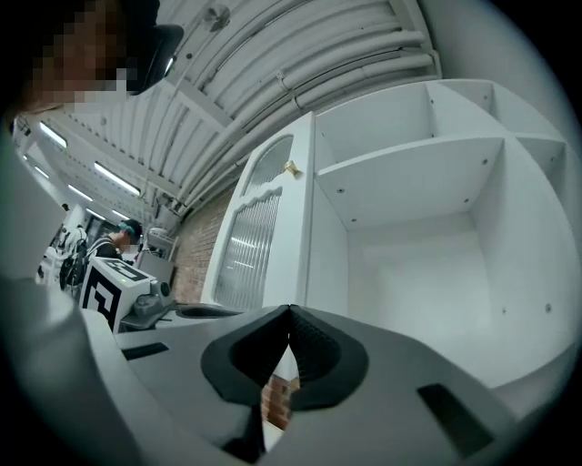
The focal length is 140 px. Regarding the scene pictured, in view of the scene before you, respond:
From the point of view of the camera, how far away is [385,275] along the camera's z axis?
1.031 ft

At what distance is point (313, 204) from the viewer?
229 millimetres

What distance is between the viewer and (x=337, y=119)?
1.203 ft

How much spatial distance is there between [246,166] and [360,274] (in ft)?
1.76

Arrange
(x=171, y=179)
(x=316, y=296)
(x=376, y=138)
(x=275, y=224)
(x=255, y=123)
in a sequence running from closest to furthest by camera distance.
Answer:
1. (x=316, y=296)
2. (x=275, y=224)
3. (x=376, y=138)
4. (x=255, y=123)
5. (x=171, y=179)

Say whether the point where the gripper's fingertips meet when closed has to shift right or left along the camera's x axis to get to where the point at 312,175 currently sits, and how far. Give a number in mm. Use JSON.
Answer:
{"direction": "right", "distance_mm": 48}

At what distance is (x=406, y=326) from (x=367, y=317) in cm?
10.2

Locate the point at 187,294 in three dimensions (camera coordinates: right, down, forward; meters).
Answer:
(-1.056, 0.591, 1.150)

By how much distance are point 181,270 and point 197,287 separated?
832mm

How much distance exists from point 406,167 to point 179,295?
2.08m

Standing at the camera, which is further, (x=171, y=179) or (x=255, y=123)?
(x=171, y=179)

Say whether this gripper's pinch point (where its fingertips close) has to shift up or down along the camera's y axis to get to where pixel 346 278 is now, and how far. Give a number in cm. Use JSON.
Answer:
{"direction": "down", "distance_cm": 5.9}

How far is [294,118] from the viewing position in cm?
88.3

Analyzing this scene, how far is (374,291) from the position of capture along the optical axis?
315mm

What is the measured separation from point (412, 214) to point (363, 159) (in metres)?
0.23

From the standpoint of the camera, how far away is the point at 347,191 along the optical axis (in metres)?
0.27

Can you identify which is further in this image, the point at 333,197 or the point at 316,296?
the point at 333,197

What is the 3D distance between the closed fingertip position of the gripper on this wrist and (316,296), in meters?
0.10

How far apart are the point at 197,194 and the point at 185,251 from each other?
34.15 inches

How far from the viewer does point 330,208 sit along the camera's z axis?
30.9cm

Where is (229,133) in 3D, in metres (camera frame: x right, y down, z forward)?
(-0.536, -0.903, 0.974)

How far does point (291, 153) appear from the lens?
0.998 feet

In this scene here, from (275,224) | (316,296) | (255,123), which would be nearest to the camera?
(316,296)

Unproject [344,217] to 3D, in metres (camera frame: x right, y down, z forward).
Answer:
(0.145, -0.053, 0.359)

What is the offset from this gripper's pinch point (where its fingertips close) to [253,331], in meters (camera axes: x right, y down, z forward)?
(-0.015, 0.002, -0.038)

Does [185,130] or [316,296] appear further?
[185,130]

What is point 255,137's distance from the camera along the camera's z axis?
1.02 meters
